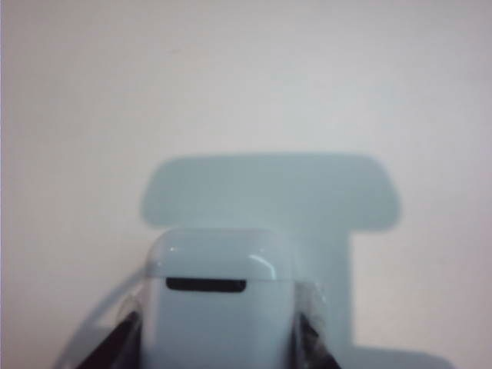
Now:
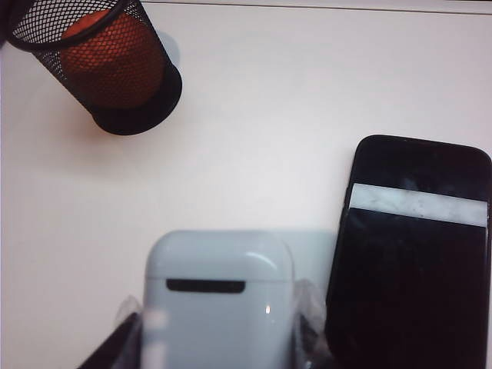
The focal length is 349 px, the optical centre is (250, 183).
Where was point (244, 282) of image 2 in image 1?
moved
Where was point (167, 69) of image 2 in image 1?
out of view
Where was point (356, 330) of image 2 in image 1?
out of view
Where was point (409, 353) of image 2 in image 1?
out of view
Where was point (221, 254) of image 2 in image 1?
moved
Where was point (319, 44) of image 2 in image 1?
out of view
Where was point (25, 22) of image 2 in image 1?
out of view
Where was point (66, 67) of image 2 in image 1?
out of view
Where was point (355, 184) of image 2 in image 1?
out of view
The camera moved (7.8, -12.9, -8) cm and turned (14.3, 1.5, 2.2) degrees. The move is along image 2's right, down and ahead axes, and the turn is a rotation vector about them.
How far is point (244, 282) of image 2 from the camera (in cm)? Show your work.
Same point in image 1: it moved, so can't triangulate
Estimated depth ≈ 9.4 cm
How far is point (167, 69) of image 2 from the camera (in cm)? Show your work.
Same point in image 1: out of view, so can't triangulate
Estimated depth ≈ 29.7 cm
